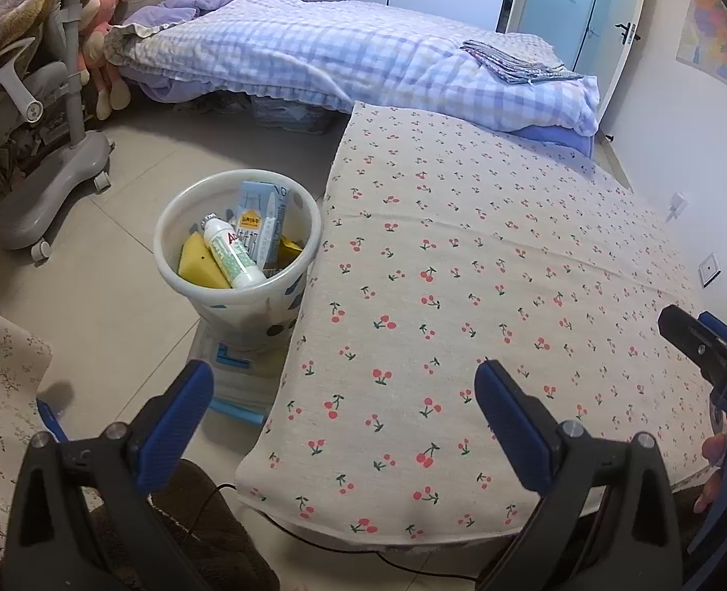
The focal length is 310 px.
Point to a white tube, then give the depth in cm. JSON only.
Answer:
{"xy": [231, 253], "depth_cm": 30.8}

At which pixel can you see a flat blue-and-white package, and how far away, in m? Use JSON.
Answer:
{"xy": [252, 217], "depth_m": 0.336}

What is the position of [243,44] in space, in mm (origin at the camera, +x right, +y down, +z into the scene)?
(-307, -661, 584)

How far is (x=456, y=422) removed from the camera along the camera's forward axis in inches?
8.22

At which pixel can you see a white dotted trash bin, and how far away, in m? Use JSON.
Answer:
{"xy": [284, 306], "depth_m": 0.325}

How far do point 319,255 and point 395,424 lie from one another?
0.551ft

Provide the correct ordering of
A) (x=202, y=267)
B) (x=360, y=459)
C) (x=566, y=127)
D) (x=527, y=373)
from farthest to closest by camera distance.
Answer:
(x=566, y=127) > (x=202, y=267) > (x=527, y=373) > (x=360, y=459)

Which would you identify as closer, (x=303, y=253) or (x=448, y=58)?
(x=303, y=253)

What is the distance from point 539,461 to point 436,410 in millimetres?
155

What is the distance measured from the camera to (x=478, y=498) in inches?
6.95

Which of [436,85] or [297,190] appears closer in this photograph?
[297,190]

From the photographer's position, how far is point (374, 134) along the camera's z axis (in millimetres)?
431

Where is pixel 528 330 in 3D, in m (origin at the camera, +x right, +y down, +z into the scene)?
(0.153, 0.034, 0.261)

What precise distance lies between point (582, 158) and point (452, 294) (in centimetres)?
48.8

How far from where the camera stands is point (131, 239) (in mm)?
635

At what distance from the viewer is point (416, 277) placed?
27.9cm

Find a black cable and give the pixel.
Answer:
[348,552]

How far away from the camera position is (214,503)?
0.34m

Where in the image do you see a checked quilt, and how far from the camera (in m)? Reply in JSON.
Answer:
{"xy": [331, 52], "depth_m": 0.537}

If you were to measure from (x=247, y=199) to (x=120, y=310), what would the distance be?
18.26 inches

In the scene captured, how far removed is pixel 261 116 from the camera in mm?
929

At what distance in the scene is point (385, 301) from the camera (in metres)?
0.26
